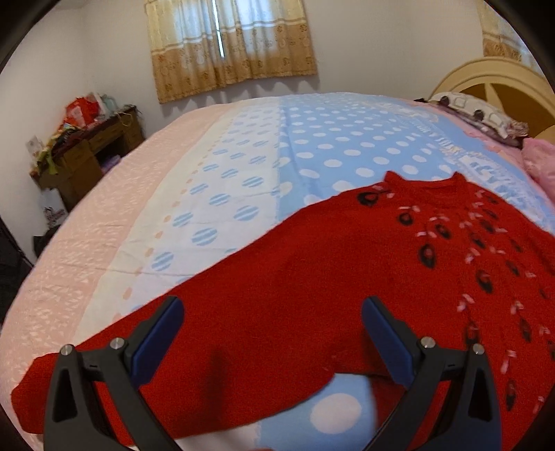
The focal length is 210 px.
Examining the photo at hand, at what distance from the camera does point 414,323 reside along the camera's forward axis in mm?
122

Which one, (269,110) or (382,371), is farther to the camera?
(269,110)

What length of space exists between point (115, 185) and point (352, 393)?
57.6 cm

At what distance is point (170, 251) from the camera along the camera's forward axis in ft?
0.746

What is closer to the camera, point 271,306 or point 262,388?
point 262,388

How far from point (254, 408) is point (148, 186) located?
399mm

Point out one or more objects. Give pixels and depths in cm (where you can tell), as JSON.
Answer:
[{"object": "cluttered wooden dresser", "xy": [86, 152]}, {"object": "blue polka-dot blanket", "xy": [347, 145], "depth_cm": 37.2}]

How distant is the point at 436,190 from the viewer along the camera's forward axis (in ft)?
0.785

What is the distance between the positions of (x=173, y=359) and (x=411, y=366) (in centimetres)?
15.5

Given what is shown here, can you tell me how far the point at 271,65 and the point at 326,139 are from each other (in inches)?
65.65

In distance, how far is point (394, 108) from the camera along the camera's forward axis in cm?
62.6

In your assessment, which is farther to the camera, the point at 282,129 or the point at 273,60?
the point at 273,60

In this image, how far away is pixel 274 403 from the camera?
104 millimetres

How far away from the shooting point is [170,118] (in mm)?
1773

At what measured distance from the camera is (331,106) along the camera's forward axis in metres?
0.648

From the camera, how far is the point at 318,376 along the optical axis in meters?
0.112

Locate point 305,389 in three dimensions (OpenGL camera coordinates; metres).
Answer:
(0.022, -0.097, -0.108)

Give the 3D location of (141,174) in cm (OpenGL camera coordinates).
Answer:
(-30.2, 14.5, -41.2)
